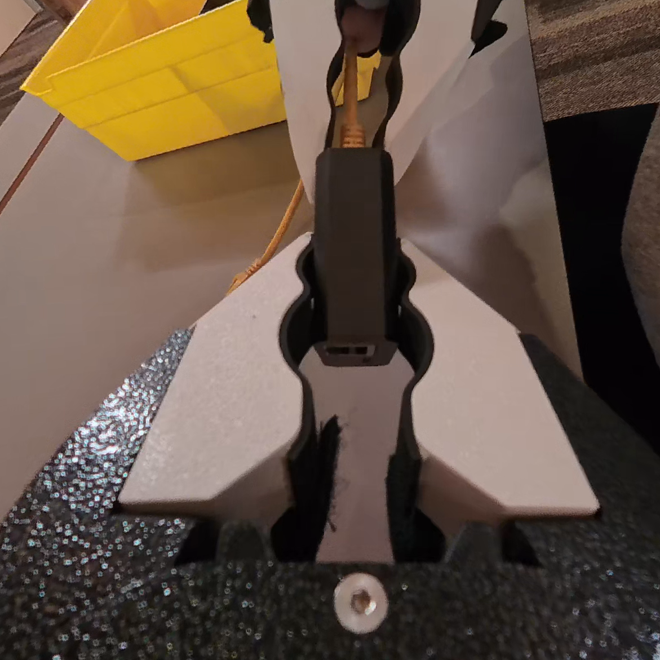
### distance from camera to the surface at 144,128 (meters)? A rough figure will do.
Roughly 0.40 m.

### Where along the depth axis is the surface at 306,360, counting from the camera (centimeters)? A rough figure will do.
The depth is 26 cm.

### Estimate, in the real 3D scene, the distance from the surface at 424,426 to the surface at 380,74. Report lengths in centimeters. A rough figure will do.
My estimate is 35 cm.

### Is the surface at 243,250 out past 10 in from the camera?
Yes.

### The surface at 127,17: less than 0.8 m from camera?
Yes.

